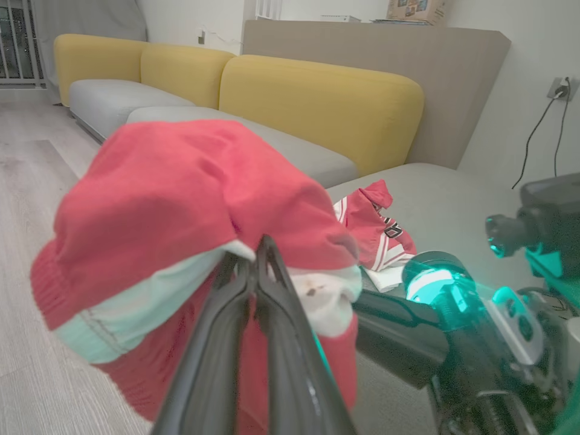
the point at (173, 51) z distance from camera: 213.6 cm
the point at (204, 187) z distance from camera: 9.5 cm
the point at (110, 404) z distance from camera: 57.6 cm
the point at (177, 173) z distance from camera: 9.3 cm
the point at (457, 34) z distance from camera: 119.3 cm
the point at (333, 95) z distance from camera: 132.7 cm
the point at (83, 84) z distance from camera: 198.6 cm
